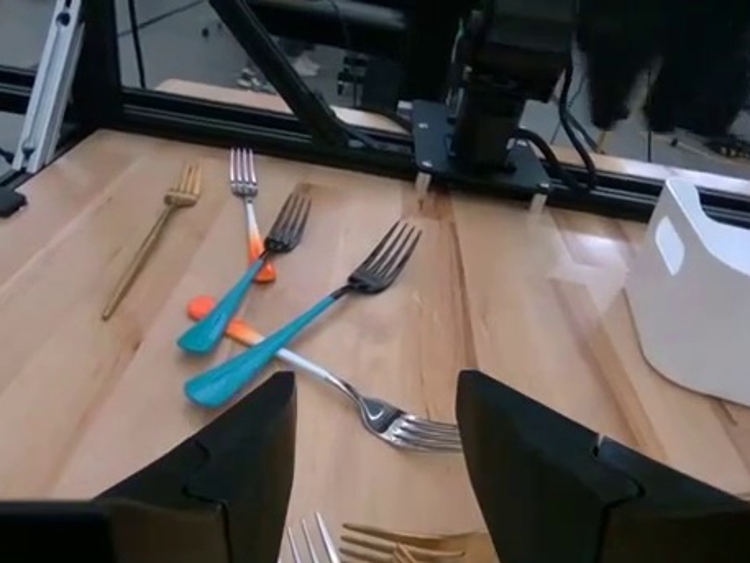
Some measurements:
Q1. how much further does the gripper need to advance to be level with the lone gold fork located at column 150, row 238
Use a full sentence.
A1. The forward offset of the lone gold fork located at column 150, row 238 from the gripper's fingertips along the gripper's pointing direction is 249 mm.

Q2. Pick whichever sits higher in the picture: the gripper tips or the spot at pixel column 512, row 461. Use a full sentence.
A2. In the picture, the gripper tips appear higher than the spot at pixel column 512, row 461.

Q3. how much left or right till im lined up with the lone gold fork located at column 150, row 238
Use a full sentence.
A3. The lateral move that lines the hand up with the lone gold fork located at column 150, row 238 is 133 mm left.

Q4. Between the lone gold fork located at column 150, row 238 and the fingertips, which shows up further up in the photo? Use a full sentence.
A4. The lone gold fork located at column 150, row 238 is further up in the photo.

